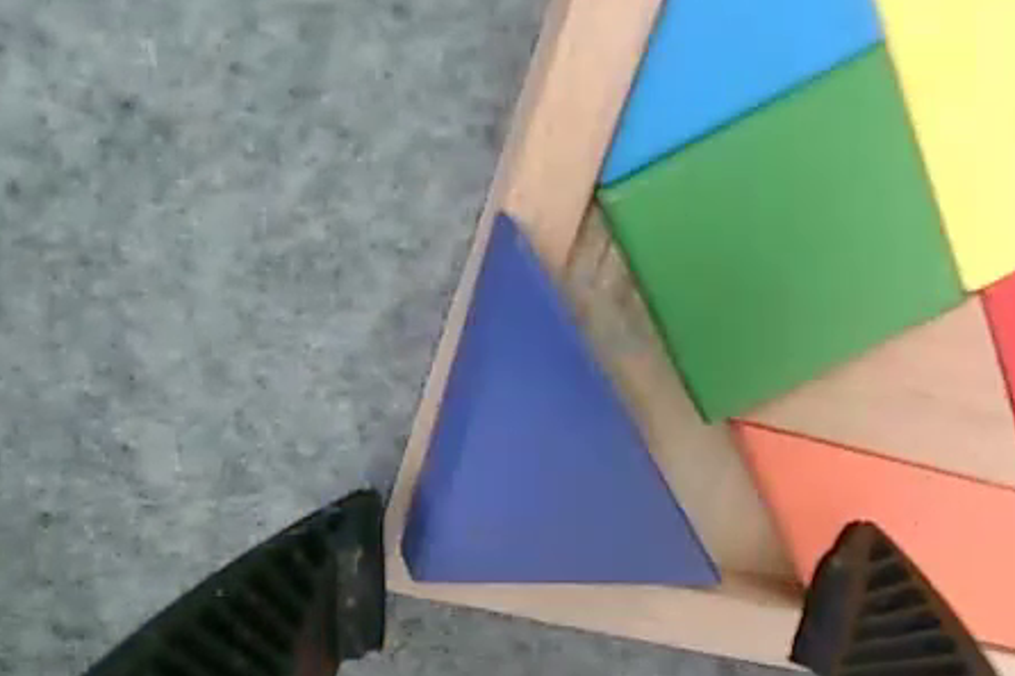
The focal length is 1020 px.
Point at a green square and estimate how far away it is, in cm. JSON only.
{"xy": [784, 224], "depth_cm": 12.3}
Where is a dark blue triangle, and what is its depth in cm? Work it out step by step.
Pixel: (545, 454)
Opposite edges: (406, 510), (617, 394)
Size in the image = sqrt((617 - 406)^2 + (510 - 394)^2) = 241 px
True size ≈ 3.3 cm
Depth = focal length * true size / size in the image = 1020 * 3.3 / 241 = 14.0 cm
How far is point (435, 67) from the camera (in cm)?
12.1
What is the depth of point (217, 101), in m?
0.121
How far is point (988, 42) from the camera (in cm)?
11.8
